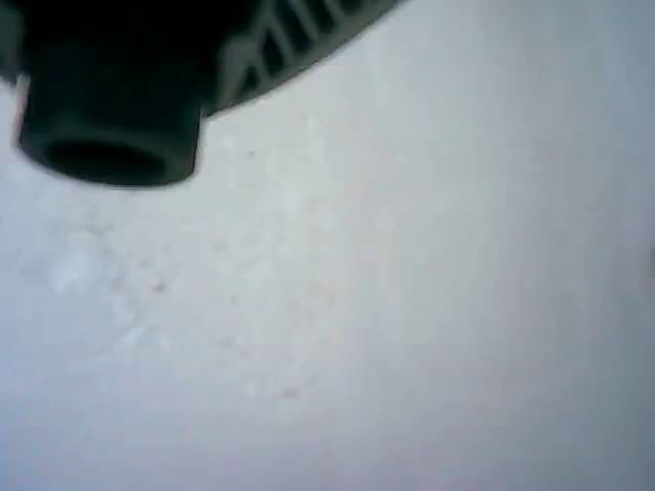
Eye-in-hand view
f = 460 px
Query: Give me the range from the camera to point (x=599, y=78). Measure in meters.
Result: Point (x=599, y=78) sits about 0.238 m away.
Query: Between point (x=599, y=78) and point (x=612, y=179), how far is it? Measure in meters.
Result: 0.053 m
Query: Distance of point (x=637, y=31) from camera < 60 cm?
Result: Yes
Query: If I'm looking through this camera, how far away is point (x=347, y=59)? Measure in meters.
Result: 0.239 m.
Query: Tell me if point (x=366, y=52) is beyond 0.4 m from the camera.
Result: No
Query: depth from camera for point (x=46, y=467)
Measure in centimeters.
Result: Roughly 28.2 cm.
